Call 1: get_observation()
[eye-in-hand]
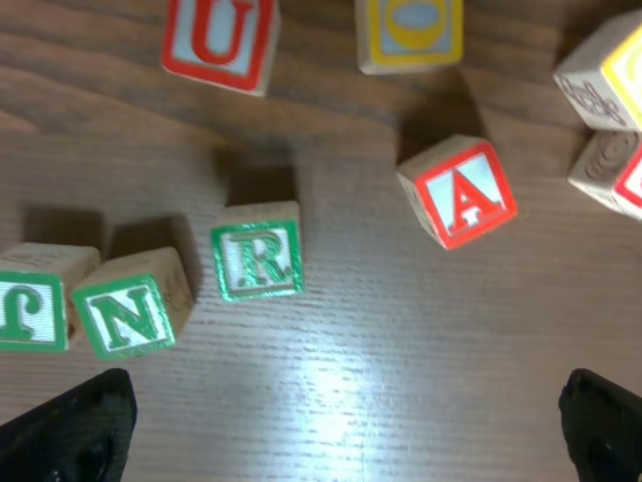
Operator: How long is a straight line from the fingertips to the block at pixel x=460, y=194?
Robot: Right now, the block at pixel x=460, y=194 is 8 cm from the gripper tips.
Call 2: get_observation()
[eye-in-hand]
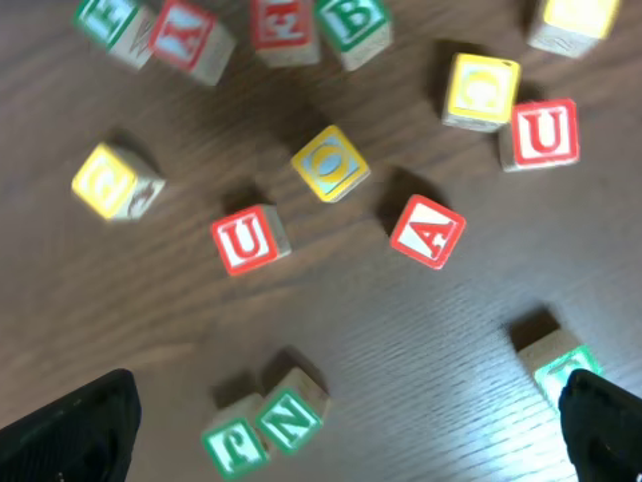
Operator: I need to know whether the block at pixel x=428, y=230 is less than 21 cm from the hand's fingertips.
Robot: Yes.
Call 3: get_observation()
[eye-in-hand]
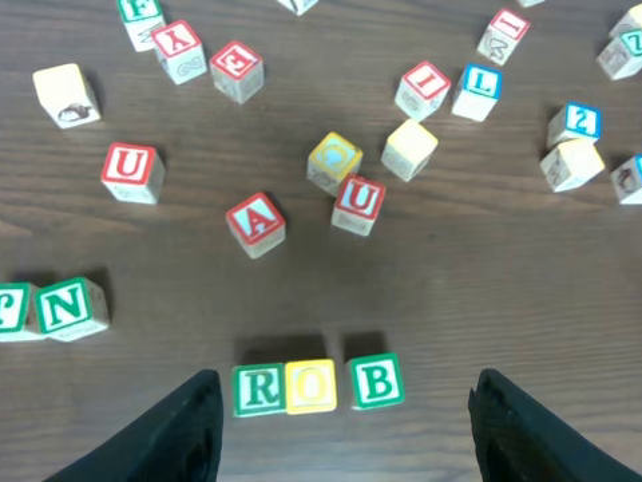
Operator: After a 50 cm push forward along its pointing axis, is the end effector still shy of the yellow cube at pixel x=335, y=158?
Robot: No.
